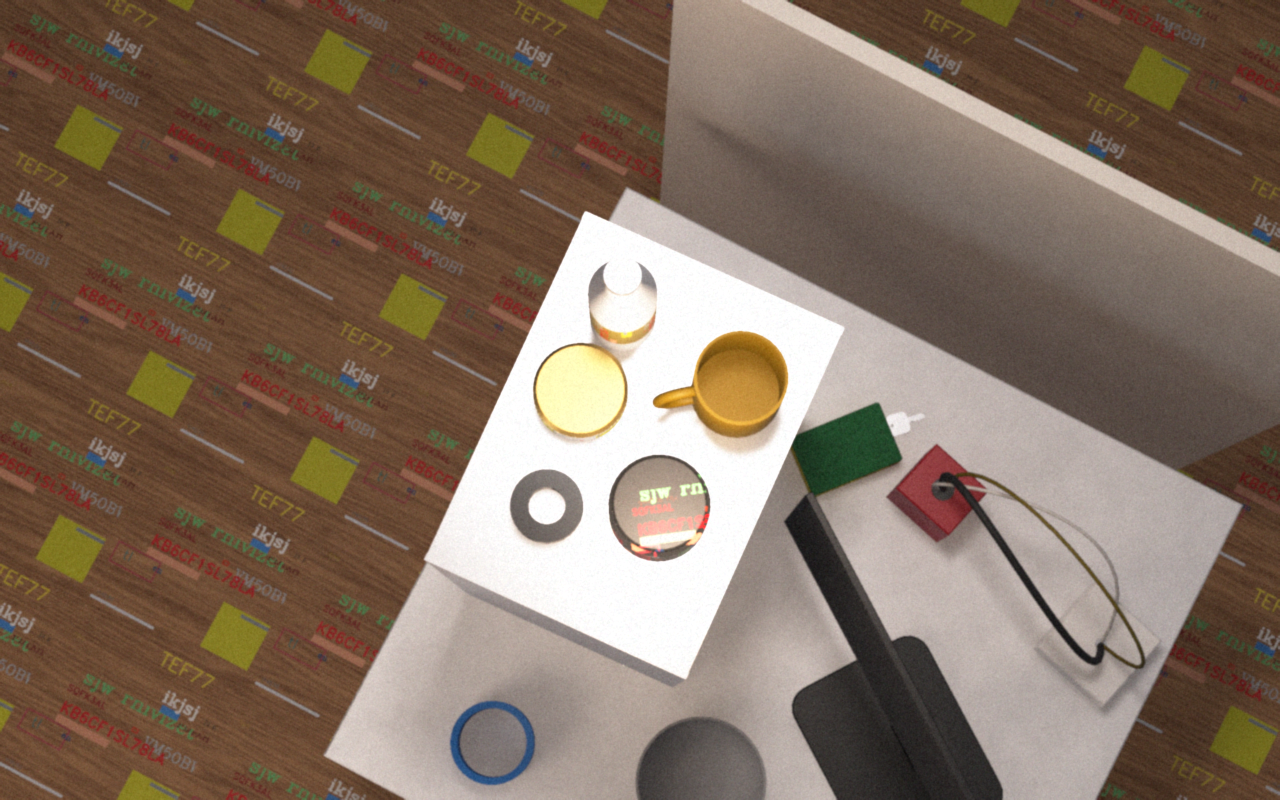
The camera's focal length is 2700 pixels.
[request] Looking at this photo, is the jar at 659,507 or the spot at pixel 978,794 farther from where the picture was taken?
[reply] the spot at pixel 978,794
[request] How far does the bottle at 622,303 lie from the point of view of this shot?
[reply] about 224 cm
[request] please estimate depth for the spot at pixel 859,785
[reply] about 301 cm
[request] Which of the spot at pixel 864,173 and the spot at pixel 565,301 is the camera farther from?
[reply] the spot at pixel 864,173
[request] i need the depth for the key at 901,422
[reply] about 306 cm
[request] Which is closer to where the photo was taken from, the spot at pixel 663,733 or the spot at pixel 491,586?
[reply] the spot at pixel 491,586
